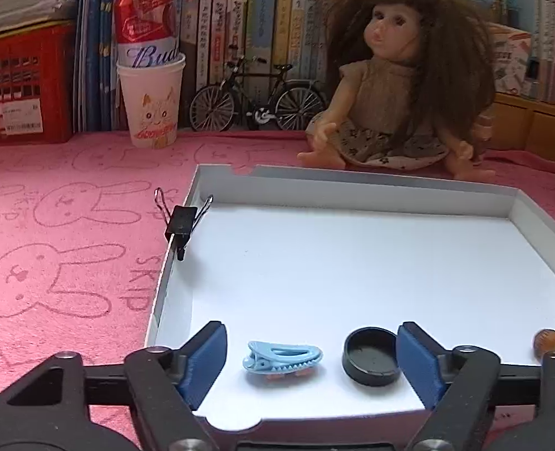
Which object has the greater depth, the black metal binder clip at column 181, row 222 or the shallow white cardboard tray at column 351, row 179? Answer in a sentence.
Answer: It would be the shallow white cardboard tray.
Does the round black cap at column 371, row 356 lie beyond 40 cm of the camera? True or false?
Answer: false
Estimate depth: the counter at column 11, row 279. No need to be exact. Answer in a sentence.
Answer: It's roughly 25 cm from the lens.
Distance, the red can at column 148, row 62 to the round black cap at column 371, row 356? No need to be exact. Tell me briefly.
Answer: Roughly 36 cm in a straight line.
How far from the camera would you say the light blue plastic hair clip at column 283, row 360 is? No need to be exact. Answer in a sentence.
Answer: That's 19 cm.
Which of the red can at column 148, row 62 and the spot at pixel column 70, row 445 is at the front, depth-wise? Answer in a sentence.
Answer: The spot at pixel column 70, row 445 is in front.
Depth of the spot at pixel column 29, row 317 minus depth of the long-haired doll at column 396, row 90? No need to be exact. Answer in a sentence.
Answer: That's about -20 cm.
